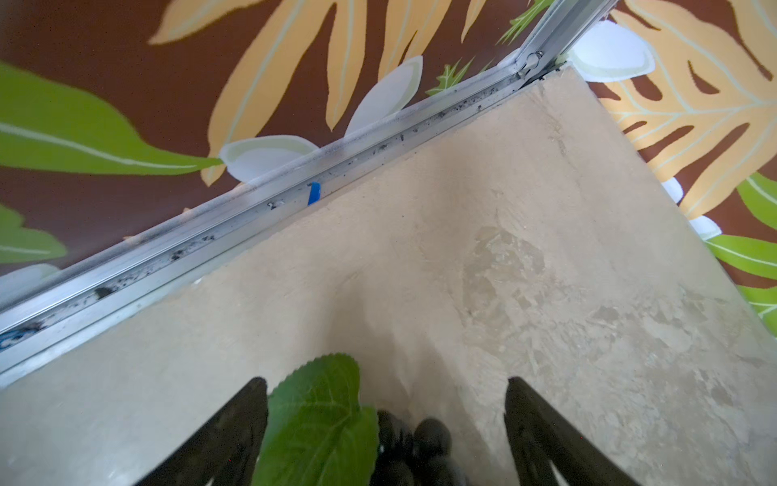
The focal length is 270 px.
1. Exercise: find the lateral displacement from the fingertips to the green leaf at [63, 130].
left 11.5 cm
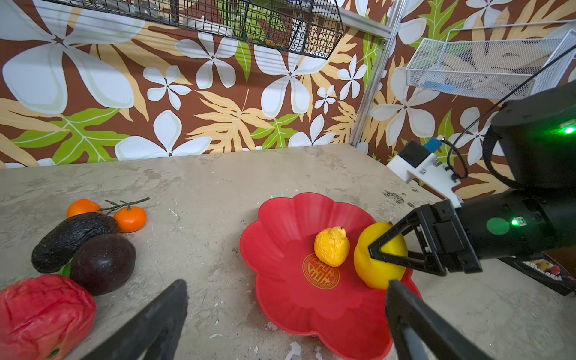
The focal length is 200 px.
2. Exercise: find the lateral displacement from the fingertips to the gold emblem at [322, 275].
right 5.9 cm
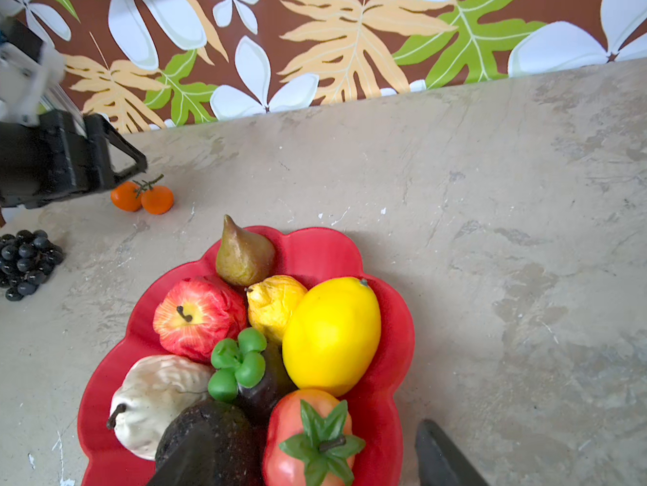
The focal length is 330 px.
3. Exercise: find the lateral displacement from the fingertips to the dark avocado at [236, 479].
left 4.0 cm
